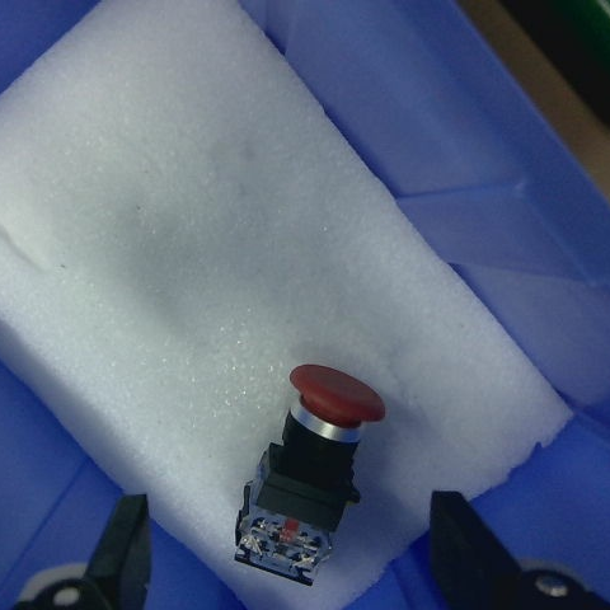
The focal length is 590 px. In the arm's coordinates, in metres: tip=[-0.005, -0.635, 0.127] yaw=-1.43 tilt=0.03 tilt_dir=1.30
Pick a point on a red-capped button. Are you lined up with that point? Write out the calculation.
Red-capped button: at (334, 394)
Going straight down, the gripper lands at: (278, 433)
Offset right in the image ≈ 0.021 m
Offset up in the image ≈ 0.019 m
Image right, in the arm's axes = (cos(yaw), sin(yaw)) = (cos(-1.43), sin(-1.43)) = (0.140, -0.990)
Image up, in the arm's axes = (-sin(yaw), cos(yaw)) = (0.990, 0.140)
Move = offset right × image right + offset up × image up = 0.021 × (0.140, -0.990) + 0.019 × (0.990, 0.140) = (0.022, -0.018) m
New position = tip + move = (-0.005, -0.635) + (0.022, -0.018) = (0.017, -0.653) m
Length of the move = √(0.022² + (-0.018)²) = 0.028 m
Lined up (within 0.02 m)? 0.028 ≥ 0.02, so no
